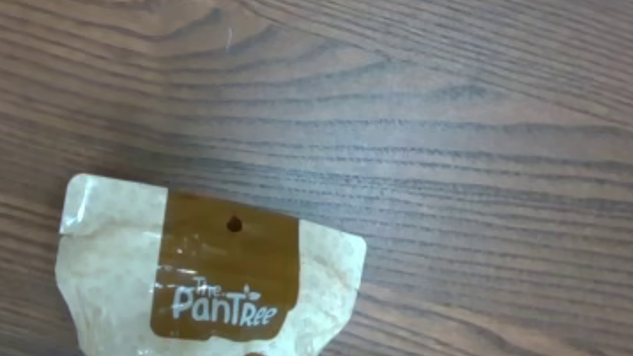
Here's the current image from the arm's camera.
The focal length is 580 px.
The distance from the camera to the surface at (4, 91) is 282 millimeters.
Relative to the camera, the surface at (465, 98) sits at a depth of 321 millimeters.
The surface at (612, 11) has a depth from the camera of 336 millimeters.
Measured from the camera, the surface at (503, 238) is 323 millimeters away.
